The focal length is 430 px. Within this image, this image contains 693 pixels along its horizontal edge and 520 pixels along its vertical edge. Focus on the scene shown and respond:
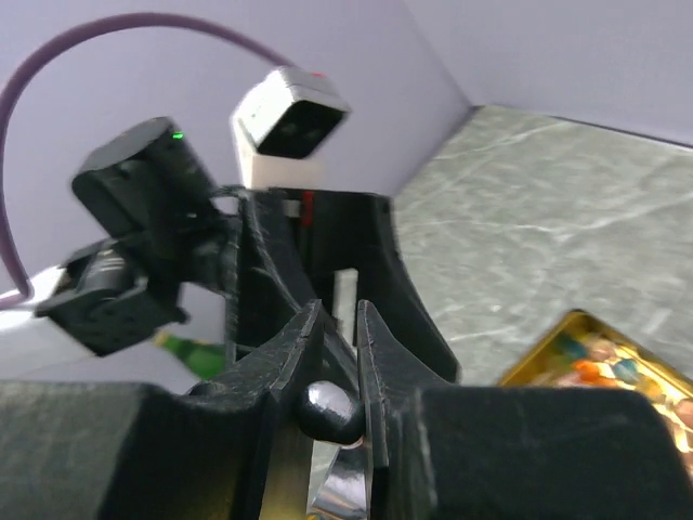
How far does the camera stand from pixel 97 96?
1.877ft

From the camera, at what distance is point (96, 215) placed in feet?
0.84

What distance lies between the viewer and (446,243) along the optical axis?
0.63 metres

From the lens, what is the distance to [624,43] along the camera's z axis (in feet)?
1.41

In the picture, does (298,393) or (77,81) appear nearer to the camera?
(298,393)

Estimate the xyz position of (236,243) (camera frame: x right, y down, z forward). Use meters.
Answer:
(-0.055, -0.007, 0.200)

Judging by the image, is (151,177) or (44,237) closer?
(151,177)

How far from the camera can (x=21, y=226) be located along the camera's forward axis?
0.60 meters

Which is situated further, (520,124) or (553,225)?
(520,124)

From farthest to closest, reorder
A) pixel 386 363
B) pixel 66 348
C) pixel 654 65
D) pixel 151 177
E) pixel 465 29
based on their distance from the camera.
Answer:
pixel 465 29 > pixel 654 65 > pixel 66 348 > pixel 151 177 > pixel 386 363

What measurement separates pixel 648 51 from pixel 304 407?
1.655ft

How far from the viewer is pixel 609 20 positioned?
0.42m

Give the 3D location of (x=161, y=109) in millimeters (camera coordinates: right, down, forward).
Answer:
(-277, -212, 608)

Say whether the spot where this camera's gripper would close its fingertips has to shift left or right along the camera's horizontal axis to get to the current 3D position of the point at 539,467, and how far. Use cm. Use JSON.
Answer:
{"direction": "right", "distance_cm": 1.8}

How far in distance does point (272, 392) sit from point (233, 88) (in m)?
0.65

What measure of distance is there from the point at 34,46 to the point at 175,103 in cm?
16.8

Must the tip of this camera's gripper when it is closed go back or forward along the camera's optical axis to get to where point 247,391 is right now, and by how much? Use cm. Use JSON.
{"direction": "back", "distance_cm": 7.6}

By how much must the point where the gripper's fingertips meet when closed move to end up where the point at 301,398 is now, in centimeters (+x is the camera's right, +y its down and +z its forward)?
(-0.6, 1.2, -5.8)

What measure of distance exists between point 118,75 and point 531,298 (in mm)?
607

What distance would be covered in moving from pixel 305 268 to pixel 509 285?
355mm

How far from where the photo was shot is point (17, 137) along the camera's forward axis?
0.56 meters

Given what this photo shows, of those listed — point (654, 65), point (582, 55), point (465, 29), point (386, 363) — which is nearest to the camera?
point (386, 363)

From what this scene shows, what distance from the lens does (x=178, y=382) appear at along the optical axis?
828 mm

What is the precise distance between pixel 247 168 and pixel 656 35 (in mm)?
412

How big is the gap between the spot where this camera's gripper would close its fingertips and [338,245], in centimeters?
11.0

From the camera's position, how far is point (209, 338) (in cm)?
80.2

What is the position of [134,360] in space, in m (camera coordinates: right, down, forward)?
(-0.400, 0.187, 0.770)
